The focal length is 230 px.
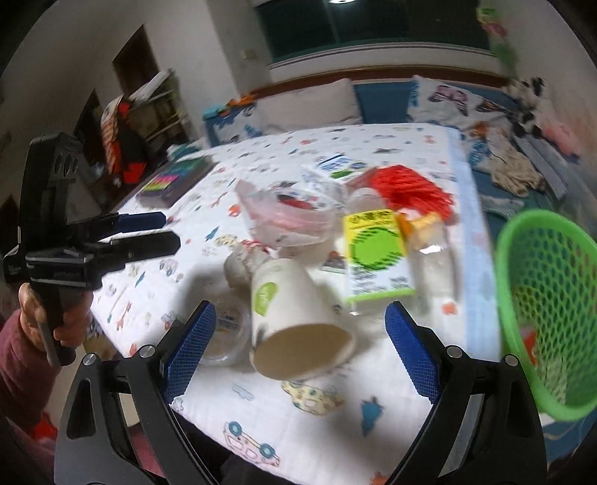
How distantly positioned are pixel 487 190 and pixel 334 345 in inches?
36.23

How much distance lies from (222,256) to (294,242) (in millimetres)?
118

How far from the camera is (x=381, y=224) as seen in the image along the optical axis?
0.200 meters

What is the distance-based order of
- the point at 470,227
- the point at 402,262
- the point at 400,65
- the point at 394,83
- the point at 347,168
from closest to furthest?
1. the point at 402,262
2. the point at 470,227
3. the point at 347,168
4. the point at 394,83
5. the point at 400,65

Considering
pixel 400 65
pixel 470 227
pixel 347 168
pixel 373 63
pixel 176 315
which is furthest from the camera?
pixel 373 63

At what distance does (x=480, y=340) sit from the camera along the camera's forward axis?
0.432 ft

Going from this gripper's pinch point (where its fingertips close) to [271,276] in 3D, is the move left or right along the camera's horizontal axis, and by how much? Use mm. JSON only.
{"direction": "left", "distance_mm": 22}

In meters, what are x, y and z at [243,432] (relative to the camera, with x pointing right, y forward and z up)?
(-0.045, 0.132, -0.154)

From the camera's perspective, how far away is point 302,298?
0.469 ft

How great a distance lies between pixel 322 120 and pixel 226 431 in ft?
4.242

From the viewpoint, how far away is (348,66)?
4.923 feet

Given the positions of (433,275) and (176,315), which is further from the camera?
(176,315)

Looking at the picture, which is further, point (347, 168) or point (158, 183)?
point (158, 183)

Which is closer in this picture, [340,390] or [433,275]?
[340,390]

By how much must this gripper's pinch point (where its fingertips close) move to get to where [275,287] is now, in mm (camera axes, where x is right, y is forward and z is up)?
(-18, 27, 4)

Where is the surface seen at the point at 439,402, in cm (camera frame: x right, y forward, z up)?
(4.1, 4.6, -4.8)

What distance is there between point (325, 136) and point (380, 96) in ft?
2.644

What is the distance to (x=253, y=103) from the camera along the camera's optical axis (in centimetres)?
132.4

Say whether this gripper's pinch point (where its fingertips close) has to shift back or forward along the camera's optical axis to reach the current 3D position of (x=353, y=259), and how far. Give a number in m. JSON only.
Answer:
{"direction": "forward", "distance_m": 0.053}

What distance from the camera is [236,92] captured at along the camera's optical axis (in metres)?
1.469

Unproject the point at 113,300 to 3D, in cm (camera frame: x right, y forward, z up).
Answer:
(-33.1, 29.7, -10.6)

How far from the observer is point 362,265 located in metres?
0.174

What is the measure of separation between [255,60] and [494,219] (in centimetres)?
211.5

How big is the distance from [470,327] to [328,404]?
5.14 inches

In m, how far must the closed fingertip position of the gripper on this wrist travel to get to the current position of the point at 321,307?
0.017

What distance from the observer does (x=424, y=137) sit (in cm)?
42.5

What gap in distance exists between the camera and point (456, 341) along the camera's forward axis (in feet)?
0.465
